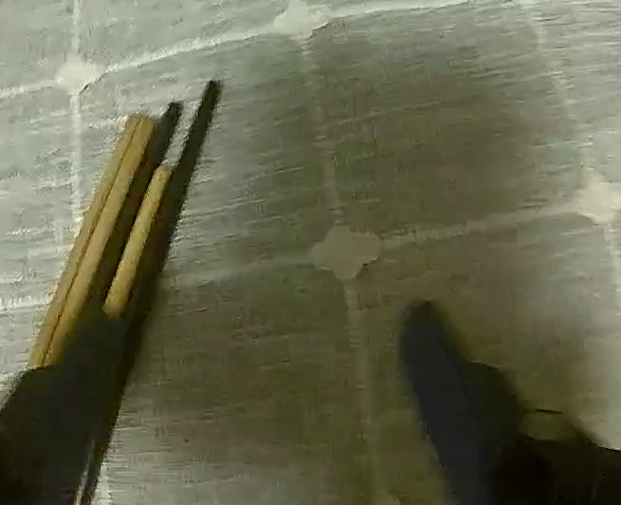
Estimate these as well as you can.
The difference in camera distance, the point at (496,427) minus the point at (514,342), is -5.6 cm.
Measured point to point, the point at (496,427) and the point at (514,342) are 6.1 cm apart.
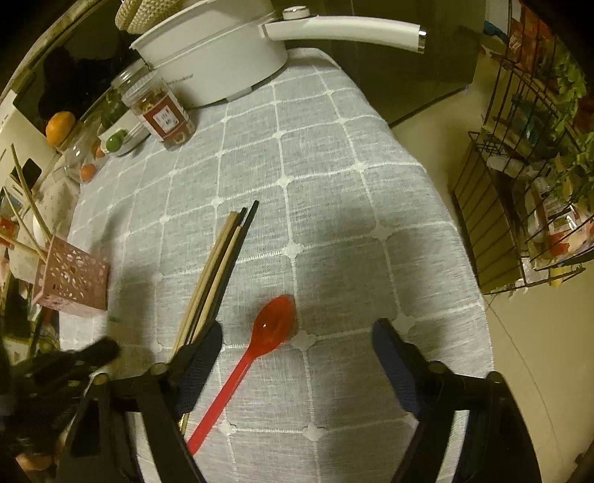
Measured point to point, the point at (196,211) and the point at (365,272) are 17.5 cm apart.
